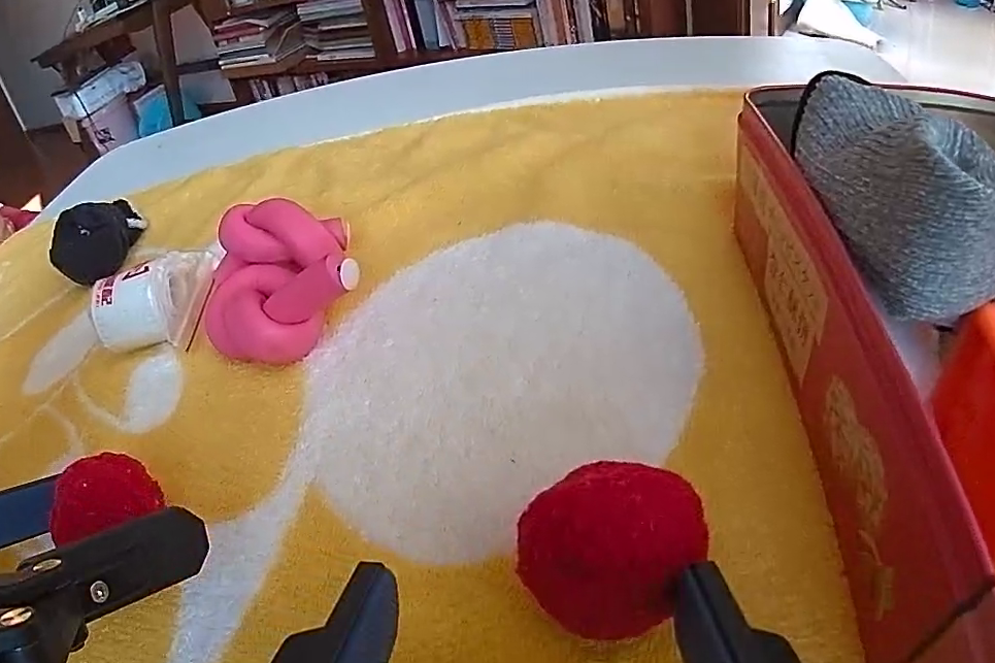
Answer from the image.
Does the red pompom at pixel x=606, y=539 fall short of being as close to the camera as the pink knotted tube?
no
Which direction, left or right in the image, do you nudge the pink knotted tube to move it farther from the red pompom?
left
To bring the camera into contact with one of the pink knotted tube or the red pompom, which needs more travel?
the pink knotted tube
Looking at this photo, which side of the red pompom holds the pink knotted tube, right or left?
left
